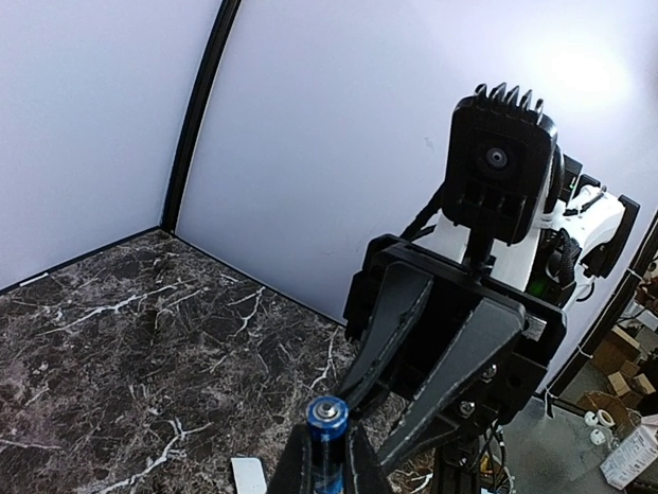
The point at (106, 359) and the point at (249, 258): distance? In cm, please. 45.4
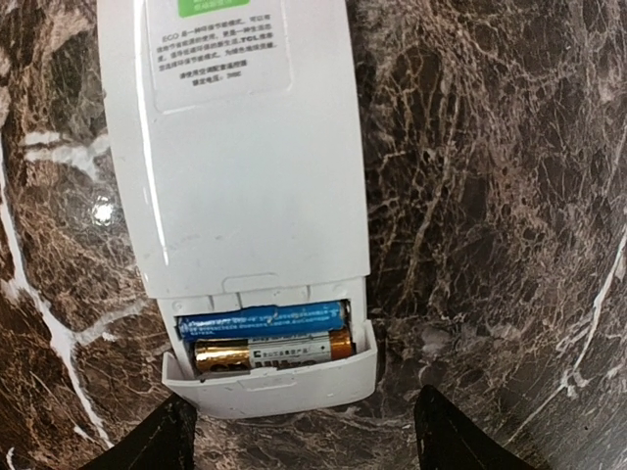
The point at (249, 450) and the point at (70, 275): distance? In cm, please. 9.5
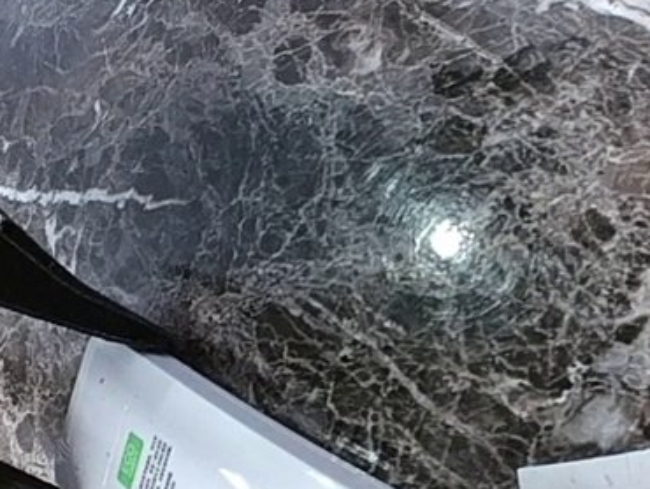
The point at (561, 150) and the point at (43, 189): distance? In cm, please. 22.2
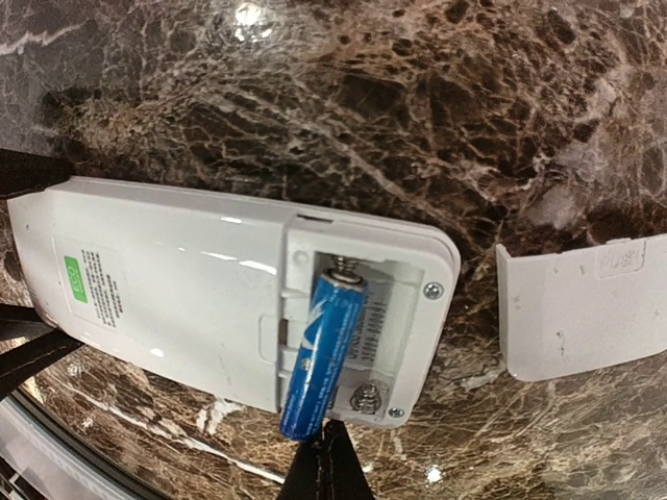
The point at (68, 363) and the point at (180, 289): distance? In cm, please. 12.6
